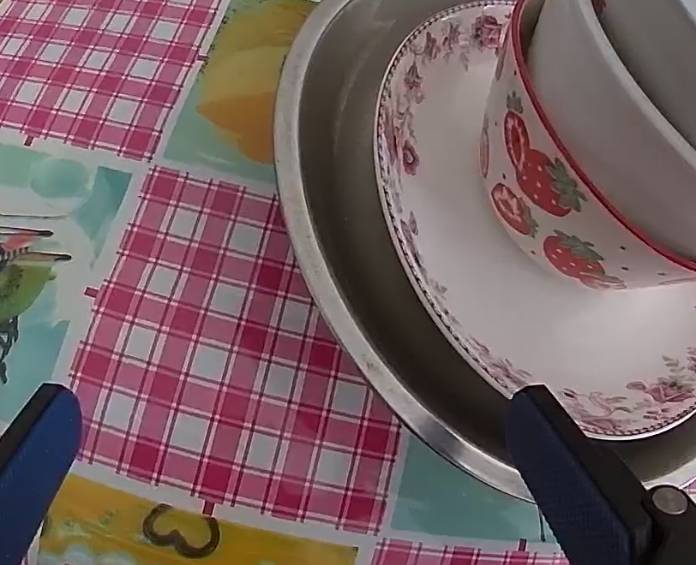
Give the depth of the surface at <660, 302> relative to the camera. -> 19.3 centimeters
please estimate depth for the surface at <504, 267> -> 17.9 centimeters
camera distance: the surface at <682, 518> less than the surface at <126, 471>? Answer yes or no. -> Yes
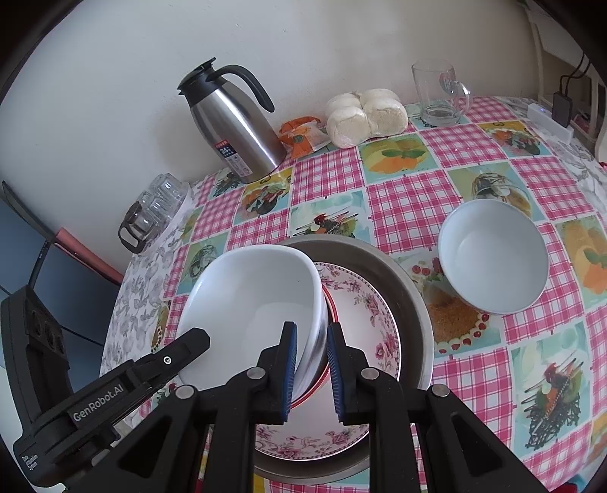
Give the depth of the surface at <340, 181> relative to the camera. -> 34.3 centimeters
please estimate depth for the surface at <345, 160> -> 35.9 centimeters
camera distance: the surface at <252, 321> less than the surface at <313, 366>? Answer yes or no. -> No
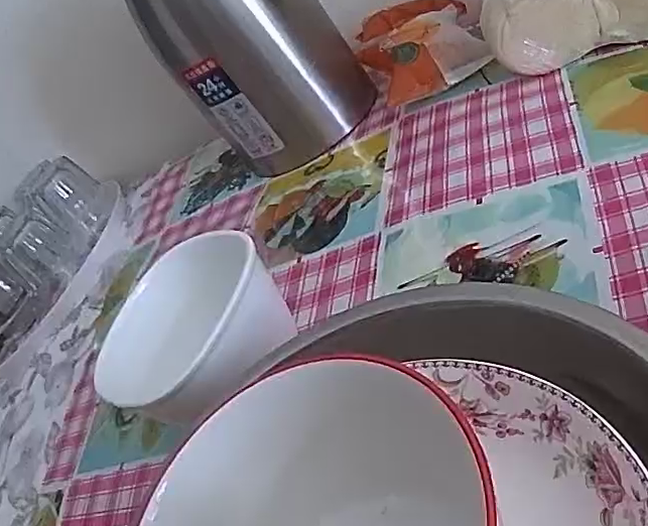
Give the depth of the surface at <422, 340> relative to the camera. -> 22.2 centimeters
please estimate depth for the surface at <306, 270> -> 38.4 centimeters
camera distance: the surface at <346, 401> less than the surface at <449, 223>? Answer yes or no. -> Yes
